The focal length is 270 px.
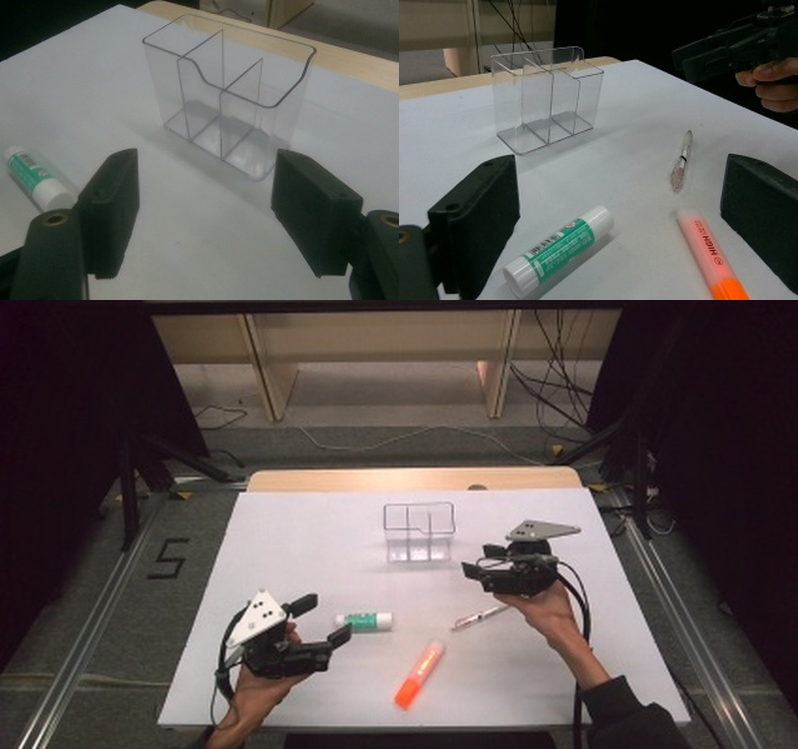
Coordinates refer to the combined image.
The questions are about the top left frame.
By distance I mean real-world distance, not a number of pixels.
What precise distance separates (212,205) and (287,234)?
6.3 cm

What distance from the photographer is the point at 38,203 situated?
0.231m

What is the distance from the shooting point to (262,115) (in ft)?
0.629

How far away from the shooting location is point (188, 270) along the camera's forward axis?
20.1 cm

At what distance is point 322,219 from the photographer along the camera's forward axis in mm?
74

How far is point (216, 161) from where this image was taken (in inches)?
10.51

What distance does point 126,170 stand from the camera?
0.277ft

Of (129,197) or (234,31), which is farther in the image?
(234,31)

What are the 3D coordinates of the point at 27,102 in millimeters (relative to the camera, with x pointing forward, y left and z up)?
(354, 234, 66)

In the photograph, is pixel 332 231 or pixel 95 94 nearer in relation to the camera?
pixel 332 231

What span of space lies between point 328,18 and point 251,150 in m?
2.005

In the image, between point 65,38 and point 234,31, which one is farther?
point 65,38

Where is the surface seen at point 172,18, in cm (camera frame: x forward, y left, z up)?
(53.8, 5.4, 26.3)

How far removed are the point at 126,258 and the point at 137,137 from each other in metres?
0.133

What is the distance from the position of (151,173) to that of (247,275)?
0.124m

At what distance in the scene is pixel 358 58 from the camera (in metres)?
0.401

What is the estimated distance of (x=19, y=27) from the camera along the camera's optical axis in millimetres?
589
